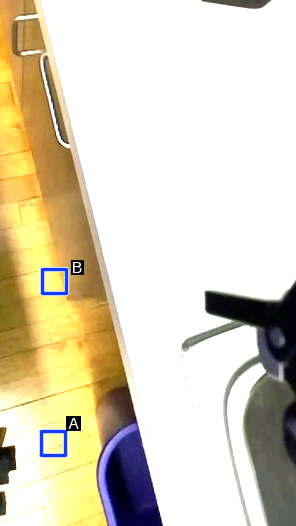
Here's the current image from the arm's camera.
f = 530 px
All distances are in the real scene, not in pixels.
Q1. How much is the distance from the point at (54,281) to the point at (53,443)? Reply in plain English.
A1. Around 38.0 cm, point to point.

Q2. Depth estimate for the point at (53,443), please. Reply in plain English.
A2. Approximately 125.4 cm.

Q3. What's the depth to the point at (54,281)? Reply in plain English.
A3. About 128.5 cm from the camera.

